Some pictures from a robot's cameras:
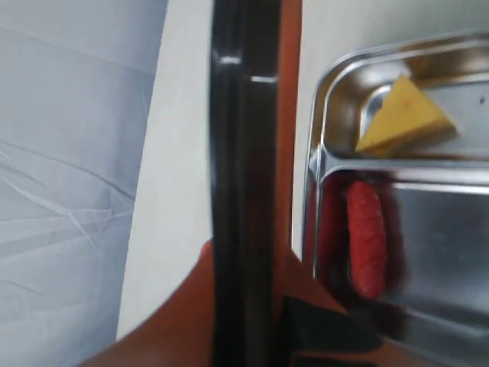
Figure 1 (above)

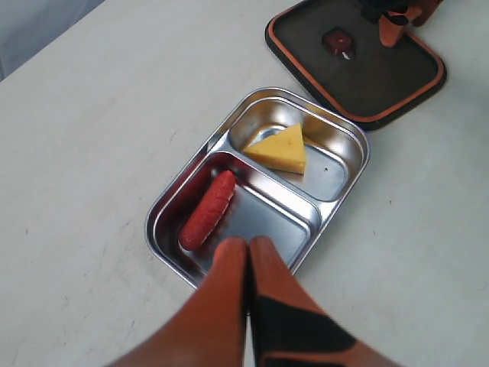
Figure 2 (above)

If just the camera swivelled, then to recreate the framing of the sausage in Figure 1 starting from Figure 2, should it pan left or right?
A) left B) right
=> A
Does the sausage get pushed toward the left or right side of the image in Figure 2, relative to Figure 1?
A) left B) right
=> A
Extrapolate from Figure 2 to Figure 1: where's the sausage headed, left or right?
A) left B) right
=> B
